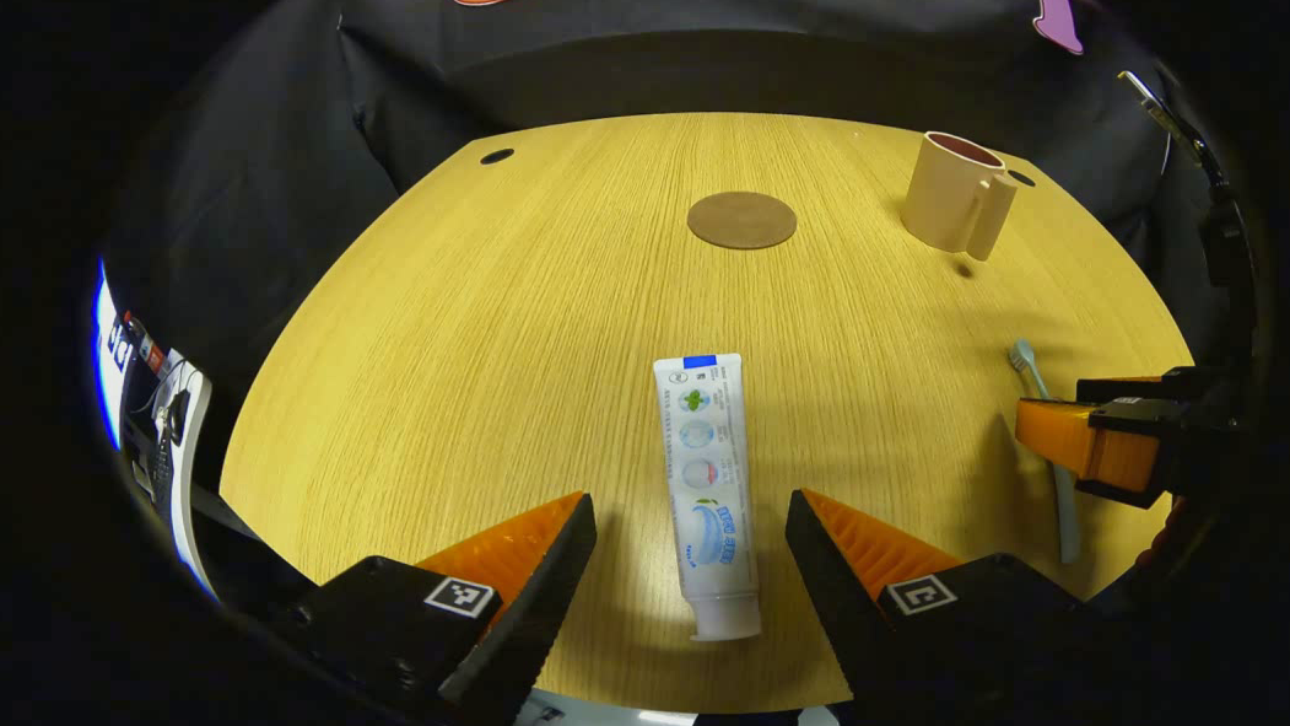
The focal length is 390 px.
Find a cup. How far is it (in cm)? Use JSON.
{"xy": [953, 195], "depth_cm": 22.8}
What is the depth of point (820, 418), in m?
0.184
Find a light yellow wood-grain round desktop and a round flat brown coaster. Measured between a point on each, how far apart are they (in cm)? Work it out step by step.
Light yellow wood-grain round desktop: at (503, 361), depth ≈ 21.4 cm
Round flat brown coaster: at (741, 220), depth ≈ 28.9 cm
Offset in the image plane ≈ 19.3 cm
Depth offset = 28.9 − 21.4 = 7.5 cm
Straight-line distance = √(offset in the image plane² + depth offset²) = √(19.3² + 7.5²) = 20.7 cm
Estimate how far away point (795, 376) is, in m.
0.200
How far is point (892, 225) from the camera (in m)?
0.287
